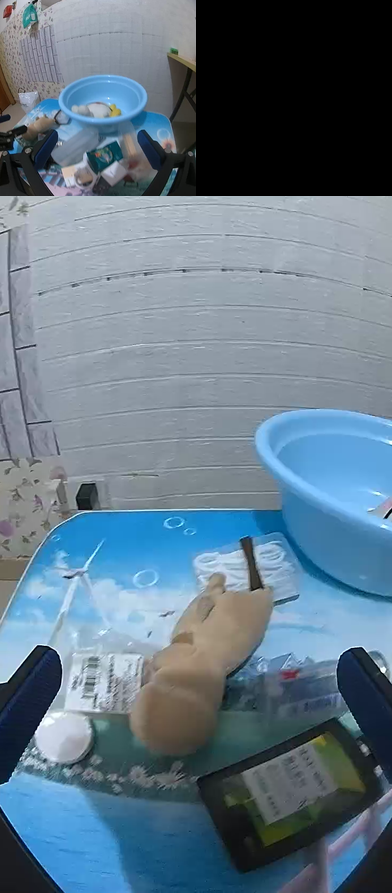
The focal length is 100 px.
* **spatial distance the teal packet at (105, 154) to the tan plush toy at (39, 126) (centimetres):** 20.2
* **camera range to the point at (98, 41) (centimetres):** 61.6
* **closer one (the point at (23, 124), the teal packet at (105, 154)):** teal packet at (105, 154)
* **the tan plush toy at (39, 126) depth (centimetres):** 23.9
* **the point at (91, 37) distance to camera (centimetres):** 60.6
* **camera depth of the point at (92, 173) (centimetres):** 14.8
* **the point at (150, 86) depth value (centimetres):** 69.0
